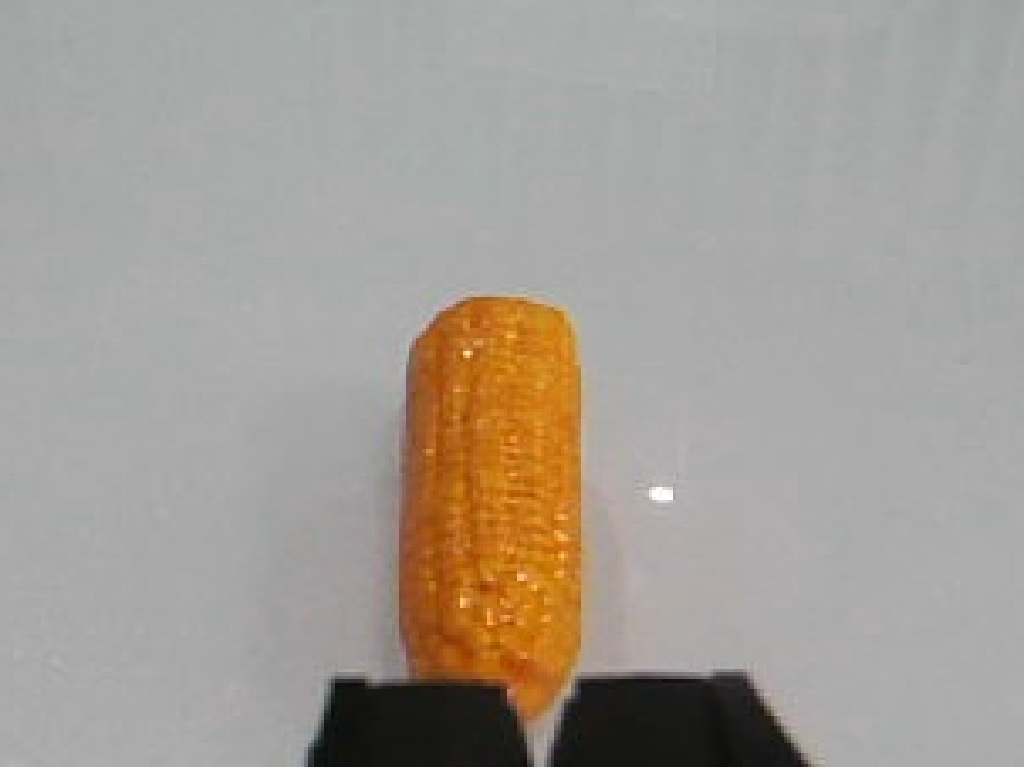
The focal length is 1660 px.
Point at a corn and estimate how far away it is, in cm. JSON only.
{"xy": [495, 552], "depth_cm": 33.8}
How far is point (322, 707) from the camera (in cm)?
35.0
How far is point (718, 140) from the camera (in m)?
0.62
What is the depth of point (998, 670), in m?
0.38
